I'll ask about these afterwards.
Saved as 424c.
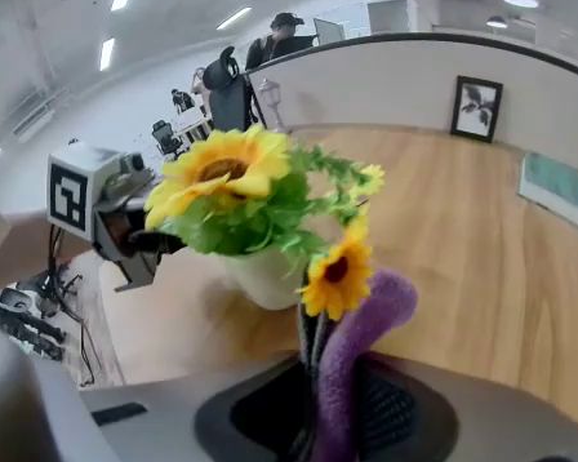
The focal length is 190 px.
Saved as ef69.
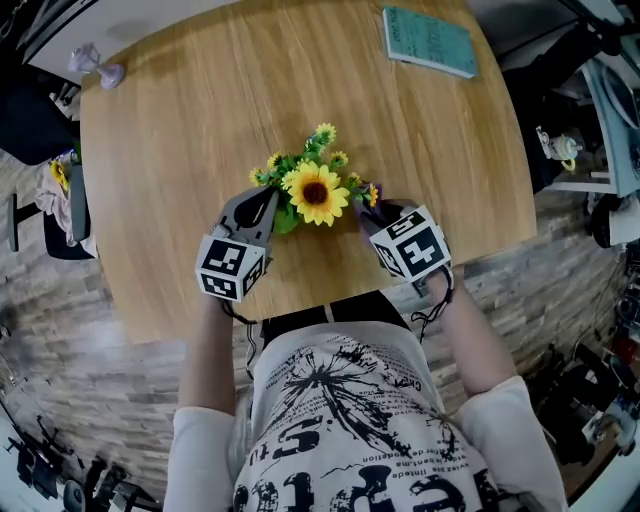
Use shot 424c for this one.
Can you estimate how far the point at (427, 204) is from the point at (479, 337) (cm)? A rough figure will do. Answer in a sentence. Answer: A string stretched from the point at (479, 337) to the point at (427, 204) would measure 19 cm.
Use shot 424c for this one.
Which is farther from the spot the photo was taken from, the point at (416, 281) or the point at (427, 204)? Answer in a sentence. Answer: Checking the point at (416, 281) against the point at (427, 204), the farther from the camera turns out to be the point at (427, 204).
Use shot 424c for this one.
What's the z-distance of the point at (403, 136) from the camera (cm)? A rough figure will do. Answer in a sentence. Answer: Along the camera's viewing axis, the point at (403, 136) is 42 cm out.
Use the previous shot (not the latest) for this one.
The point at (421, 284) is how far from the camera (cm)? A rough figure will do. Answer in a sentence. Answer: Looking through the camera, the point at (421, 284) is about 16 cm away.
